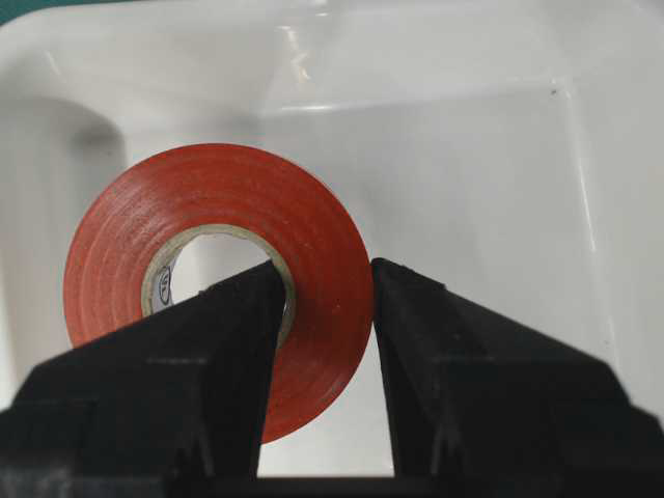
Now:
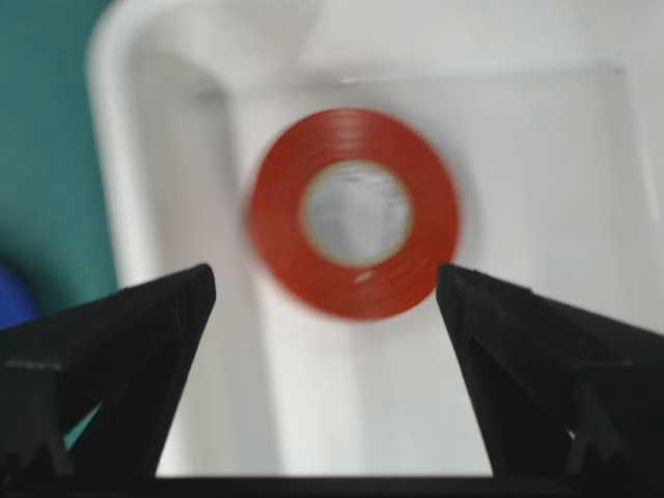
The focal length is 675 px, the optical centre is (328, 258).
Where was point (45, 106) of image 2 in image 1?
out of view
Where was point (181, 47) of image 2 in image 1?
[56, 88]
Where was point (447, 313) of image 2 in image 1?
on the gripper
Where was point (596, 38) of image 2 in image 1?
[532, 59]
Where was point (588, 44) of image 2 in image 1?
[524, 65]
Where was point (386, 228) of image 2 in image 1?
hidden
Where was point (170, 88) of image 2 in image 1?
[51, 133]
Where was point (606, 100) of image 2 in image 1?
[547, 124]
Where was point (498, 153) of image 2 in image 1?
[428, 188]
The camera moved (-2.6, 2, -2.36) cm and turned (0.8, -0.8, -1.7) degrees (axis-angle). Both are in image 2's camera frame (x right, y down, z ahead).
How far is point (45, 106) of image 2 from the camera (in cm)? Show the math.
In image 1: out of view, so can't triangulate
Depth by eye ≈ 22.9 cm
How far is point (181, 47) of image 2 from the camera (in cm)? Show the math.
In image 1: (56, 88)
Lens distortion: small
With the camera's turn undone = (56, 88) rotated by (-0.8, 0.8, 1.7) degrees = (73, 91)
Parallax in x = 73 − 181 = -108 px
Pixels from centre = 73 − 328 = -255 px
Depth = (focal length × move right − pixels from centre × move ahead) ÷ parallax = (675 × (-2.6) − (-255) × (-2.36)) ÷ (-108) = (-1755 − 601.8) ÷ (-108) = -2356.8 ÷ (-108) = 21.8 cm
